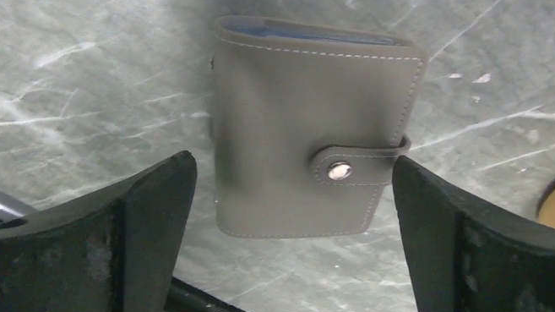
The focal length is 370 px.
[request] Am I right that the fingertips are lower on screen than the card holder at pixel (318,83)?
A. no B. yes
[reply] B
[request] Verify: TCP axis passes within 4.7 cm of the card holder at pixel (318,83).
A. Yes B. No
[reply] A
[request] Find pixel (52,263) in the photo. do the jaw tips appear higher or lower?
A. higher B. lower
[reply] A
